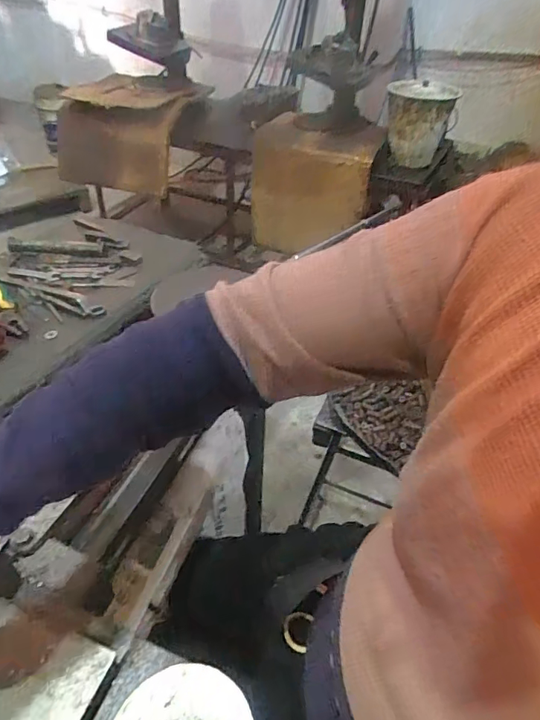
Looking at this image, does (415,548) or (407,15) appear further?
(407,15)

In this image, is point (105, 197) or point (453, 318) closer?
point (453, 318)

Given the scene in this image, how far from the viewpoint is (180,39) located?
211.5cm

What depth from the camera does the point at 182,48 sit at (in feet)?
7.090

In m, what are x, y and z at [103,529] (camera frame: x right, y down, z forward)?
(-0.161, 0.164, 0.465)

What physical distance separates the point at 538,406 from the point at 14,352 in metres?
0.687

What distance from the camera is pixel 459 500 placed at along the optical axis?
0.826 ft

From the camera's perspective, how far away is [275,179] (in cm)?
201.5

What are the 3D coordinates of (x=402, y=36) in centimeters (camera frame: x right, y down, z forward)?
(60.8, -147.9, 220.3)

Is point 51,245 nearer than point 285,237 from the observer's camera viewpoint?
Yes

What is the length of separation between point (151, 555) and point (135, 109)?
1.860 meters

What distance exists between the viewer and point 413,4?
2118 millimetres

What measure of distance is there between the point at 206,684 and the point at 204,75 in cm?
258.3

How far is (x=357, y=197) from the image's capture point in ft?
5.866

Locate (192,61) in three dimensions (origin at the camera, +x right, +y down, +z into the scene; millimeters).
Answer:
(-357, -1370, 2208)

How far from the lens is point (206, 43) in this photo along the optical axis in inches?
94.48

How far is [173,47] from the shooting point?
208.7cm

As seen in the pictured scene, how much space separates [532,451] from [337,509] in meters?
1.294

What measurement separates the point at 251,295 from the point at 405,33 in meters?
2.465

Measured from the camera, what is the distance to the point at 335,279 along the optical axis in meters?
0.304

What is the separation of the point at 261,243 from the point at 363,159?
61.5 cm

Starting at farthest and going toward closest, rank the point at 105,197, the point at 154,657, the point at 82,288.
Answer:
the point at 105,197, the point at 82,288, the point at 154,657

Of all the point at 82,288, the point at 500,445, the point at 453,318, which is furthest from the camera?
the point at 82,288
